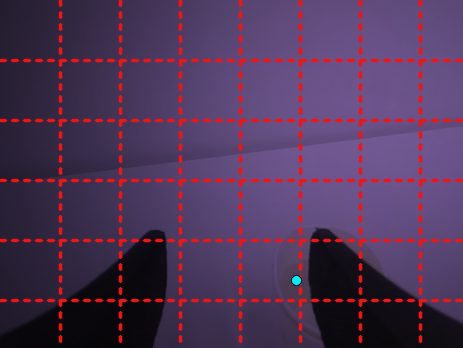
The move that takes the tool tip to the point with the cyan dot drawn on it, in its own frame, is 1.6 inches right, 3.3 inches down and 3.6 inches forward.
